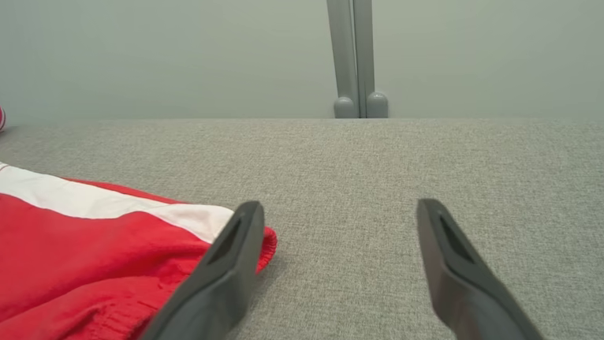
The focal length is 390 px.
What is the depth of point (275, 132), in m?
0.388
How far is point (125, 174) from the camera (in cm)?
34.1
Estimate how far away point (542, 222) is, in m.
0.251
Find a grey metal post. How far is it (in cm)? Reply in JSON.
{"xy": [342, 16], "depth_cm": 61.5}
